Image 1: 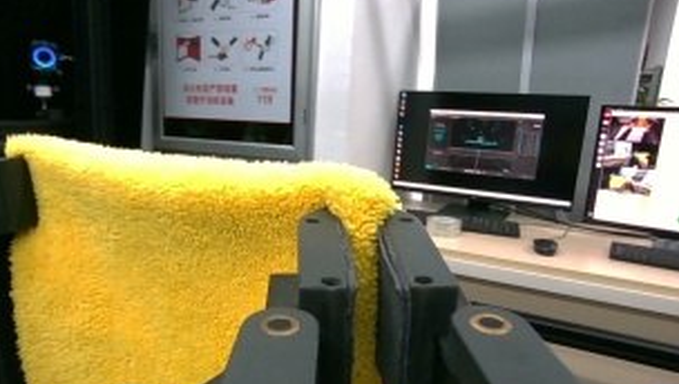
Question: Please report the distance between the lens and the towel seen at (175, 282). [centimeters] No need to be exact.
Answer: The depth is 14 cm.

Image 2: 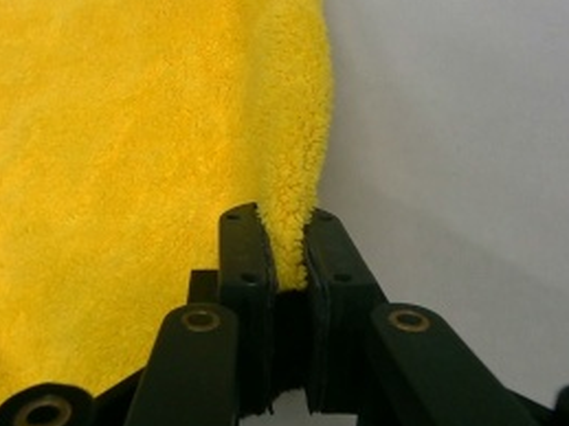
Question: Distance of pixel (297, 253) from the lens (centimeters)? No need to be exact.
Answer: Pixel (297, 253) sits about 9 cm away.

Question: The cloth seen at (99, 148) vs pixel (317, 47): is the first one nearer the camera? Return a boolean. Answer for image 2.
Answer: False

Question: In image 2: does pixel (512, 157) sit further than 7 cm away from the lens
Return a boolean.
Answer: True

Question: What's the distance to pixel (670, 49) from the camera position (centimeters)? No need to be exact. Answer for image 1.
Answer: The depth is 281 cm.

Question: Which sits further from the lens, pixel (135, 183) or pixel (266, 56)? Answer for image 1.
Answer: My answer is pixel (266, 56).

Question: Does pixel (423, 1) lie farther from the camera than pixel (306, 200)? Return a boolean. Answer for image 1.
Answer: True

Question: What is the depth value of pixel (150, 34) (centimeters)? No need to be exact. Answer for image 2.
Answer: Approximately 17 cm.

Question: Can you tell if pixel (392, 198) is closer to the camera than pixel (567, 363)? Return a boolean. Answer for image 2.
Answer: False

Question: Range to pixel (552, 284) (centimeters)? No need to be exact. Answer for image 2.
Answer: It's roughly 13 cm from the lens.

